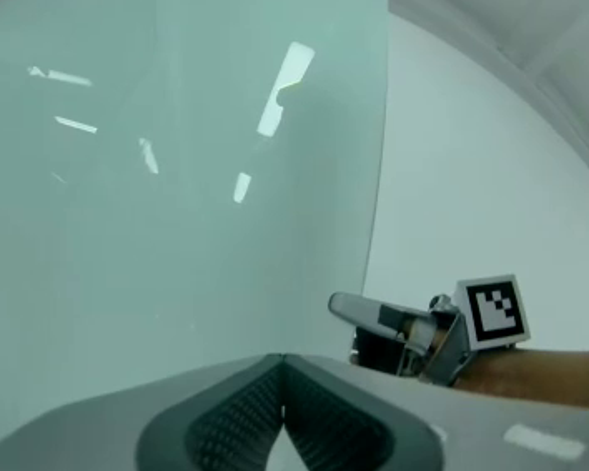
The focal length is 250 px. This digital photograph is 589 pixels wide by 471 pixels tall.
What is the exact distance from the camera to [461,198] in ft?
2.171

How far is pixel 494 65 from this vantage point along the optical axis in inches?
33.26

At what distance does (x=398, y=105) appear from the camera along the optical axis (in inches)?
26.49

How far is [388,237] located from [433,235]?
14.2 centimetres

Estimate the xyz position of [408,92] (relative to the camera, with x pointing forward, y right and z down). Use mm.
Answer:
(695, 362, -451)

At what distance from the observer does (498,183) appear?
0.725 metres

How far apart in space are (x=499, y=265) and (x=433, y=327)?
68.3 cm

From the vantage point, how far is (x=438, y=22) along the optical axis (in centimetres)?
79.1

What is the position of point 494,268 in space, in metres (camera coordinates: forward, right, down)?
(0.667, 0.625, 0.104)

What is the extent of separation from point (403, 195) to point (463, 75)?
67.0 cm

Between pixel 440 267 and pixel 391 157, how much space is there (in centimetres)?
31.5

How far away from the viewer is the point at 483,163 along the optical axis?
0.716 metres

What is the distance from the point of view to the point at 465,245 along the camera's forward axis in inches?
25.03

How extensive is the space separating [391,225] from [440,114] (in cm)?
45.1

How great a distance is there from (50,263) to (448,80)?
49.89 inches

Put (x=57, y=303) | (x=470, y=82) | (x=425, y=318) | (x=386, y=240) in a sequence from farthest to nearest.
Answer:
(x=470, y=82), (x=386, y=240), (x=57, y=303), (x=425, y=318)

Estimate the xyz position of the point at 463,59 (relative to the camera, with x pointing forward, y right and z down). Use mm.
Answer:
(812, 711, -734)

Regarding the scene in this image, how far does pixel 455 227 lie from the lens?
0.637 meters

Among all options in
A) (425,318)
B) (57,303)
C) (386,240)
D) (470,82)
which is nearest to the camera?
(425,318)

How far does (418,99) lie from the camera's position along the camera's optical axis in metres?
0.698

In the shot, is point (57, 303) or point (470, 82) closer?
point (57, 303)
